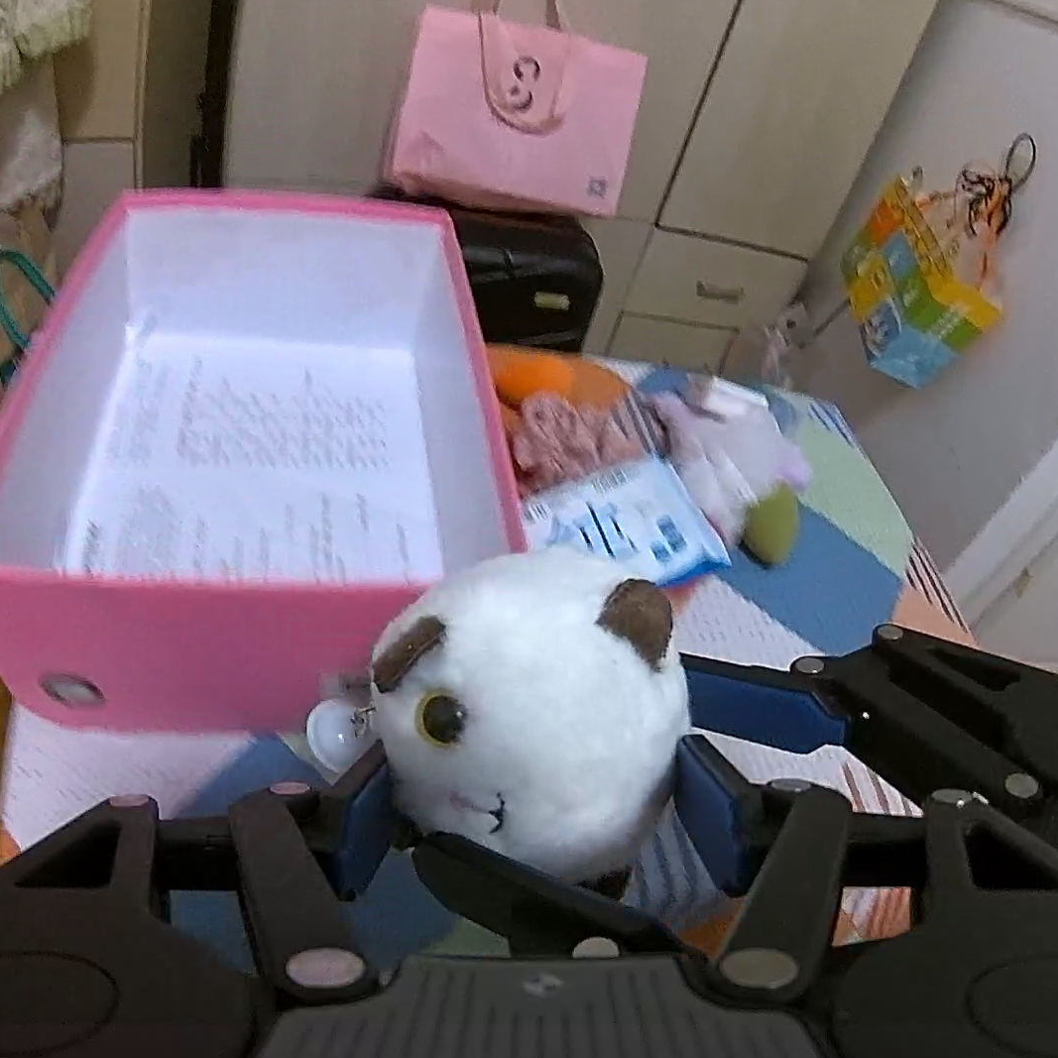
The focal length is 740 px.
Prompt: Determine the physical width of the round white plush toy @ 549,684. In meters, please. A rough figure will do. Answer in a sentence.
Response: The breadth of the round white plush toy @ 549,684 is about 0.06m.

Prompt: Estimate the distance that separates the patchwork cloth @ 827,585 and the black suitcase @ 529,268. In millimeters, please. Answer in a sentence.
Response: The straight-line distance between the patchwork cloth @ 827,585 and the black suitcase @ 529,268 is 665mm.

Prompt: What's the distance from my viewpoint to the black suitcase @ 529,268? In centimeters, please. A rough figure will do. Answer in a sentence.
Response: The distance from the camera to the black suitcase @ 529,268 is 93cm.

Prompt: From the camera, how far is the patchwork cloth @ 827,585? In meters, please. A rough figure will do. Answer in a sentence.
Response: The patchwork cloth @ 827,585 lies at roughly 0.46m from the camera.

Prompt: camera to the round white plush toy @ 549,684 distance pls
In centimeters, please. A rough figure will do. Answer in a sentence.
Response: The camera sees the round white plush toy @ 549,684 at a depth of 13cm.

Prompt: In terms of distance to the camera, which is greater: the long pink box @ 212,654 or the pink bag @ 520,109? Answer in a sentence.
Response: Measured from the camera, the farther of the long pink box @ 212,654 and the pink bag @ 520,109 is the pink bag.

